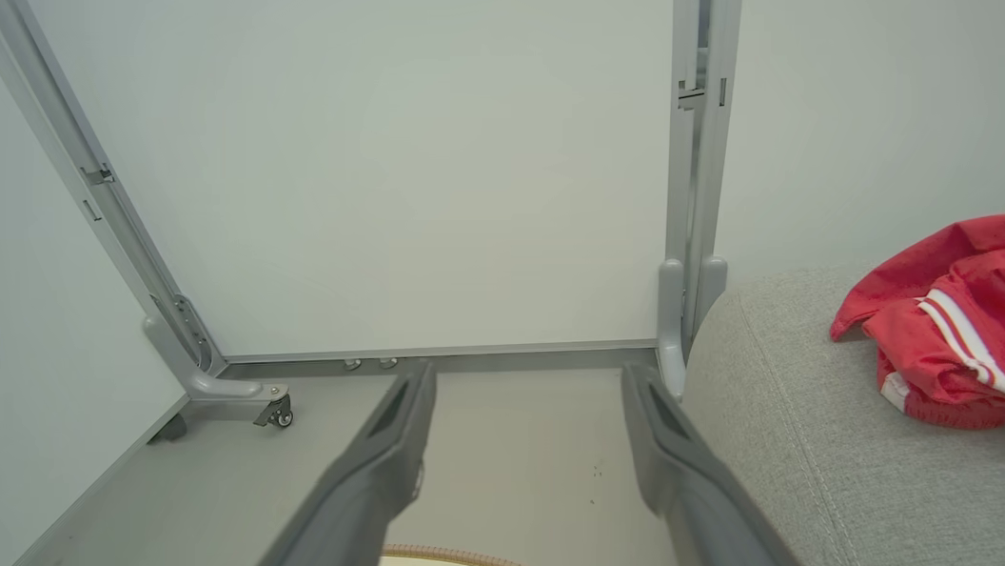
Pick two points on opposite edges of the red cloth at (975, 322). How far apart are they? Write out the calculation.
Physical size ≈ 12.8 cm
Edge pixels: (975, 219), (975, 427)
Size in pixels = 427 - 219 = 208 px
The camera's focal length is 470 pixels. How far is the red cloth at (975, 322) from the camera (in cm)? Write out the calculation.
Distance from the camera = focal length × physical size / size in pixels = 470 × 12.8 / 208 = 28.9 cm
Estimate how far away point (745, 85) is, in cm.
62.9
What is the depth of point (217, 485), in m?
0.828
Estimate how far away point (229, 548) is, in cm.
71.4
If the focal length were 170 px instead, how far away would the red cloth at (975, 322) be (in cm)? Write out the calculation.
Distance from the camera = focal length × physical size / size in pixels = 170 × 12.8 / 208 = 10.5 cm
